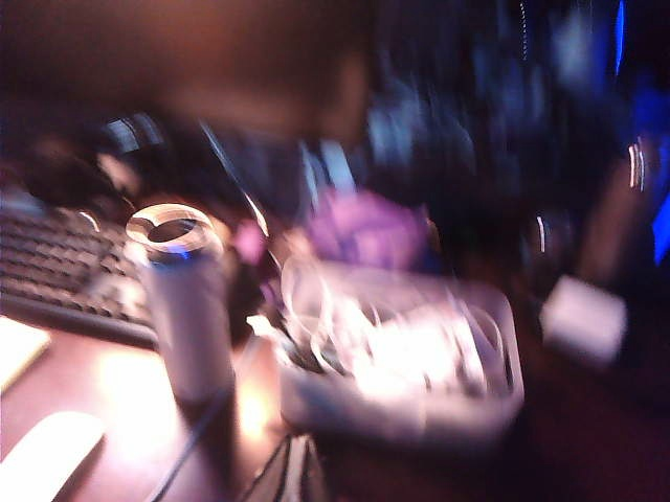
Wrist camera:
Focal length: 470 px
Straight-line distance, the translucent box at pixel x=419, y=366 to the spot at pixel x=293, y=198?
=> 43.2 cm
Straight-line distance, the keyboard at pixel x=63, y=272 to the spot at pixel x=316, y=345?
=> 35.5 cm
Straight-line distance, the spot at pixel x=184, y=220 to the spot at pixel x=42, y=294?
=> 27.9 cm
